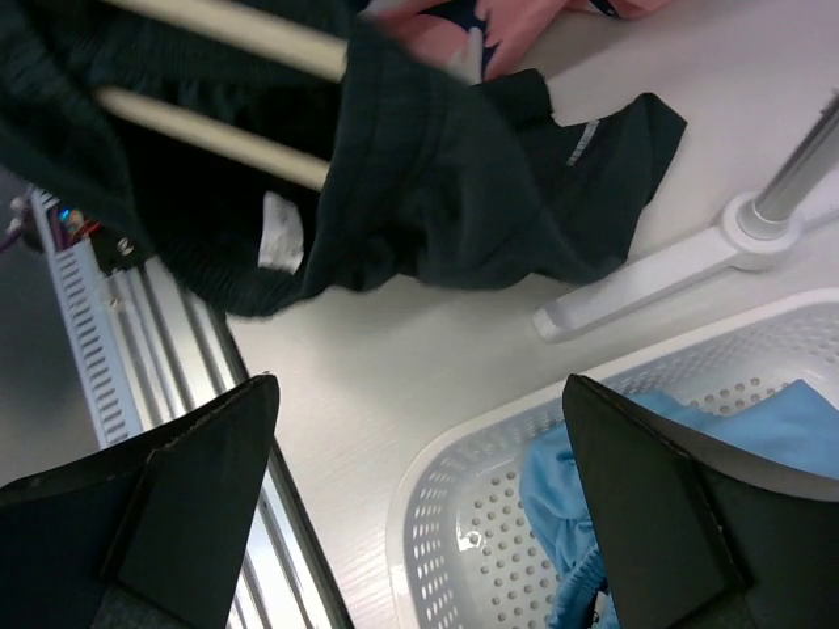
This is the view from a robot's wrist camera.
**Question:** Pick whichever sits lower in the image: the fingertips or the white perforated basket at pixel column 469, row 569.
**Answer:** the white perforated basket at pixel column 469, row 569

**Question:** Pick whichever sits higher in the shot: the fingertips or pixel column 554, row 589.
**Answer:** the fingertips

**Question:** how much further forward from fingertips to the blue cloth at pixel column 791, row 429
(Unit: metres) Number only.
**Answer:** 0.03

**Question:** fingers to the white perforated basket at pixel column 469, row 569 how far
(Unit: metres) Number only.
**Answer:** 0.27

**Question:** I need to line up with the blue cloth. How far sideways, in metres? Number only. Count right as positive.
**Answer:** +0.18

